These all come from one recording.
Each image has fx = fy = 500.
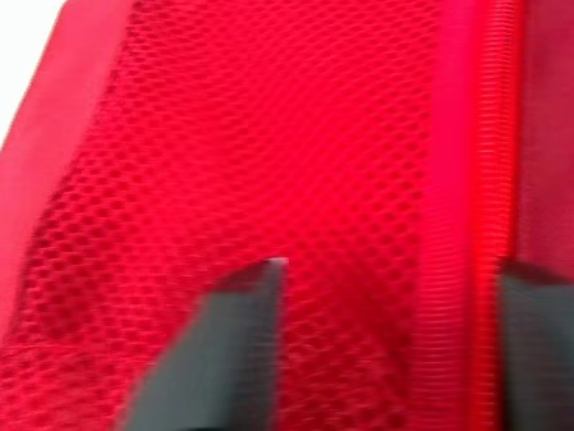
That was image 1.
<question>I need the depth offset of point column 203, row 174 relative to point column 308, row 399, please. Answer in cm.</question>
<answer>Approx. 3.2 cm</answer>
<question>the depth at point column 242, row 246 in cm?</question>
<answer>Approx. 11.1 cm</answer>
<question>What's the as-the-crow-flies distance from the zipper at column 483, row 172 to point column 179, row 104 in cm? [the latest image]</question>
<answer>Approx. 7.9 cm</answer>
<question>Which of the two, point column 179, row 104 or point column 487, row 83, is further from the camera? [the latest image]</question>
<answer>Point column 179, row 104</answer>
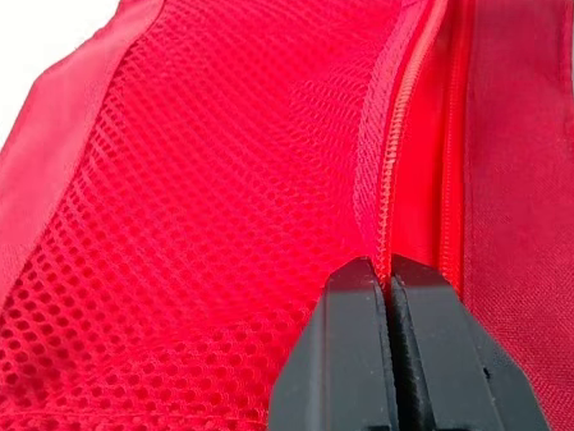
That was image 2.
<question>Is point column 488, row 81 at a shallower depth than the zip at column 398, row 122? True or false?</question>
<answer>False</answer>
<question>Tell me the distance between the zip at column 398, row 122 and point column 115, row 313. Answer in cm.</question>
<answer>Approx. 7.9 cm</answer>
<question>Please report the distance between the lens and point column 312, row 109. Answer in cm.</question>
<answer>Approx. 14.1 cm</answer>
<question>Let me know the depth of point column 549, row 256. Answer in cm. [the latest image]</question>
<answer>Approx. 12.2 cm</answer>
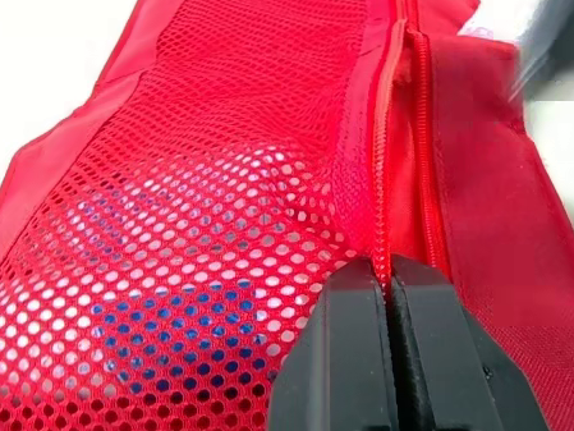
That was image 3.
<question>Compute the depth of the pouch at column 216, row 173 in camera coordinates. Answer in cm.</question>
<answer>Approx. 13.5 cm</answer>
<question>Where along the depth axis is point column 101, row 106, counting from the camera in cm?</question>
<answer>Approx. 20.1 cm</answer>
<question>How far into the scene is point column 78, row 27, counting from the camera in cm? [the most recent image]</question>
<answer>Approx. 29.3 cm</answer>
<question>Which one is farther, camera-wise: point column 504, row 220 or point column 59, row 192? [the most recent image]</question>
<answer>Point column 59, row 192</answer>
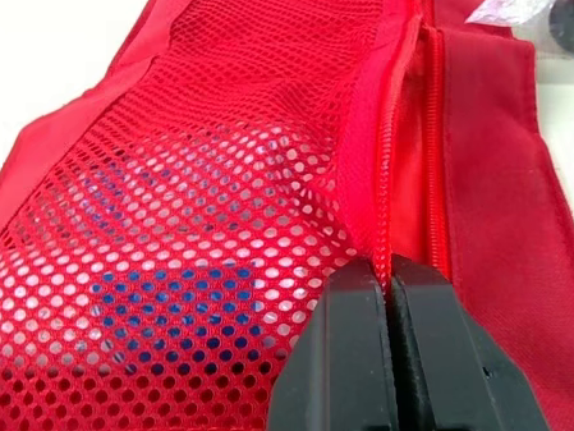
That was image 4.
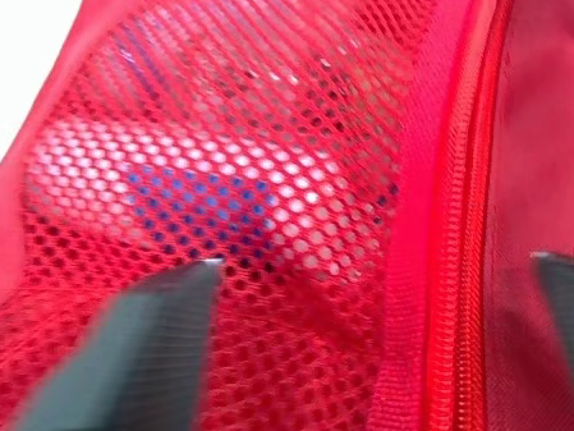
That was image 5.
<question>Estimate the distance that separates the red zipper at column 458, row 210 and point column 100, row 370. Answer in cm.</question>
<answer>Approx. 7.5 cm</answer>
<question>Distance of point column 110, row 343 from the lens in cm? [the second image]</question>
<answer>Approx. 11.7 cm</answer>
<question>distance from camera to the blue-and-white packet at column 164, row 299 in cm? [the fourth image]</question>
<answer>Approx. 11.3 cm</answer>
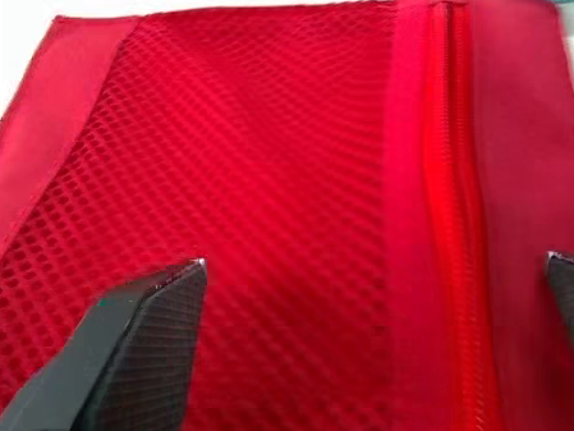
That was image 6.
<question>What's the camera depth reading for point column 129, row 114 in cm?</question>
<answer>Approx. 15.8 cm</answer>
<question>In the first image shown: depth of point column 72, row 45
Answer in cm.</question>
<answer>Approx. 15.5 cm</answer>
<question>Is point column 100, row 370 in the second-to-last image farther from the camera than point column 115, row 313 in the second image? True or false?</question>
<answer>False</answer>
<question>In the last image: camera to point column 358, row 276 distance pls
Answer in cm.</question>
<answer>Approx. 10.6 cm</answer>
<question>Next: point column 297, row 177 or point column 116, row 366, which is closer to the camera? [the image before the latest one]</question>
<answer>Point column 116, row 366</answer>
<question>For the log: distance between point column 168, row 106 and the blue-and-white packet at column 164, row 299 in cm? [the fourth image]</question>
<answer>Approx. 8.1 cm</answer>
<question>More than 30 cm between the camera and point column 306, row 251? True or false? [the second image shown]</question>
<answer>False</answer>
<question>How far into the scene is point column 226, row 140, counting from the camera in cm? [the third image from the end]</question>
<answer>Approx. 14.0 cm</answer>
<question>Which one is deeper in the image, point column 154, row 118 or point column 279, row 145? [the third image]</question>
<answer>Point column 154, row 118</answer>
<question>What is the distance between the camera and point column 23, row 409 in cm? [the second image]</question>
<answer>Approx. 11.2 cm</answer>
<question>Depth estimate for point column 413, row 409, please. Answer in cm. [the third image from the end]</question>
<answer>Approx. 6.0 cm</answer>
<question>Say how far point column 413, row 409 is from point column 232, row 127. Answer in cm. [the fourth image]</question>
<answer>Approx. 10.2 cm</answer>
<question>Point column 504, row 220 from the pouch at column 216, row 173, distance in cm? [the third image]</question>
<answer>Approx. 7.9 cm</answer>
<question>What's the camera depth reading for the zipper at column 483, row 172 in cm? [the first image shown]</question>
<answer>Approx. 9.8 cm</answer>
